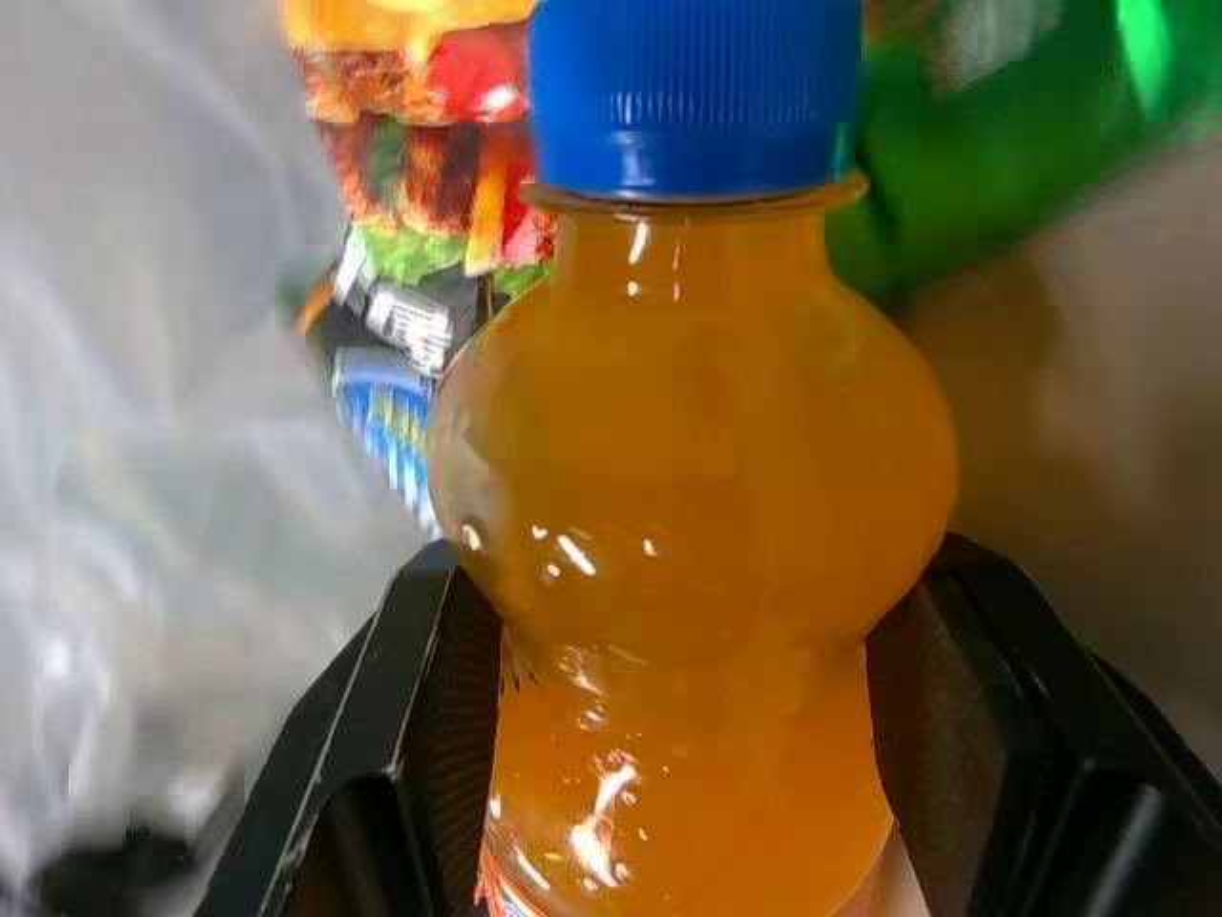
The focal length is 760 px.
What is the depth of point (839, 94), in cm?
6.2
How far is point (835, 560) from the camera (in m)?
0.067
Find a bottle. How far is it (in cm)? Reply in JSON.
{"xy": [690, 554], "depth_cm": 6.6}
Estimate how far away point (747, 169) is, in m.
0.062
